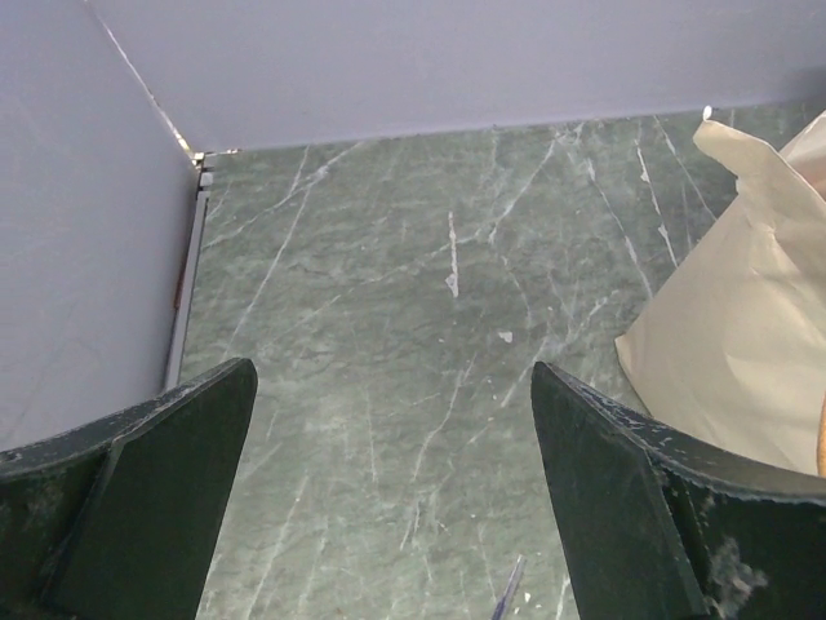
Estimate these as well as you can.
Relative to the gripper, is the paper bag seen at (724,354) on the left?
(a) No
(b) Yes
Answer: a
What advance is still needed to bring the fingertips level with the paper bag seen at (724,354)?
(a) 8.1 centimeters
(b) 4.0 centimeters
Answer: a
